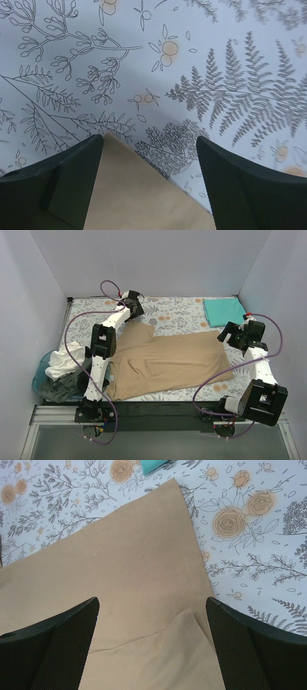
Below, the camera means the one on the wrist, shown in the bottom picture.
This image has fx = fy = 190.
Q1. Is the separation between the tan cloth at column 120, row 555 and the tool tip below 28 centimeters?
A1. yes

